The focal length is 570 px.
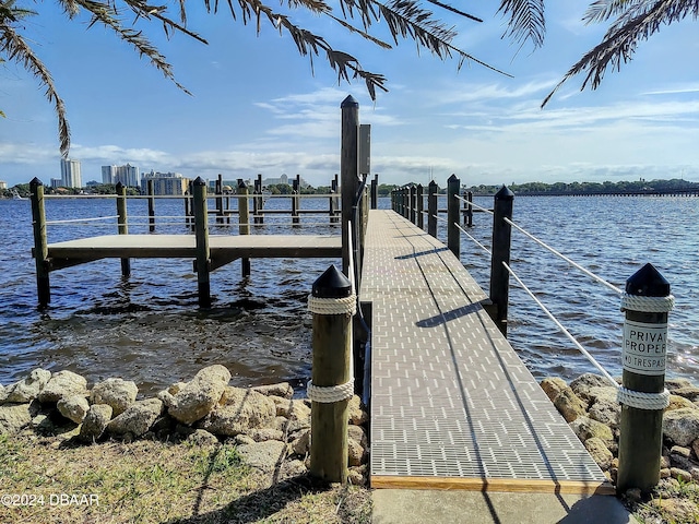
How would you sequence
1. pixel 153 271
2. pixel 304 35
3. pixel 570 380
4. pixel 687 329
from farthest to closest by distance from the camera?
1. pixel 153 271
2. pixel 687 329
3. pixel 570 380
4. pixel 304 35

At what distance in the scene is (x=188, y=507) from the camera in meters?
2.78

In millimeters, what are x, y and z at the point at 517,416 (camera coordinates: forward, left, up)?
(3432, -1010, -931)

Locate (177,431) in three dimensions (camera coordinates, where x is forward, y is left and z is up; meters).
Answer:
(3.96, 1.20, -1.18)

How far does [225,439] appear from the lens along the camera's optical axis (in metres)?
3.92

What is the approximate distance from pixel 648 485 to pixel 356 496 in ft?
4.52

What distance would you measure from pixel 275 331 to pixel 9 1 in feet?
26.9

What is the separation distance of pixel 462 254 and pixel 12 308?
14685 millimetres

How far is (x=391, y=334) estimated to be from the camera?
16.4 ft

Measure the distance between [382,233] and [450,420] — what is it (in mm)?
10162

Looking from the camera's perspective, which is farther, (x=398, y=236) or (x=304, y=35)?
(x=398, y=236)

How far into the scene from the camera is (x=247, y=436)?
3.92 meters

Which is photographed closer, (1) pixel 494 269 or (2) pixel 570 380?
(1) pixel 494 269

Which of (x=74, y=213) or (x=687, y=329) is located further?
(x=74, y=213)

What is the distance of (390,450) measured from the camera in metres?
3.07

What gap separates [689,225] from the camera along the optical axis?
40.4 meters

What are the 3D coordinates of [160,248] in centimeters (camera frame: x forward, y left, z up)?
(1082, 360, 26)

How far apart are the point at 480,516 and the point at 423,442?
67 cm

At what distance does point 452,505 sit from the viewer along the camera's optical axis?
2.58 meters

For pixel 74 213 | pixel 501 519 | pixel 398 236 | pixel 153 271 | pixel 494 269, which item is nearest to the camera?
pixel 501 519

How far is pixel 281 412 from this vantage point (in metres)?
4.80

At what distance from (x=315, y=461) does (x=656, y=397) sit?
1650 mm

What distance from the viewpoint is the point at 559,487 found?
271cm
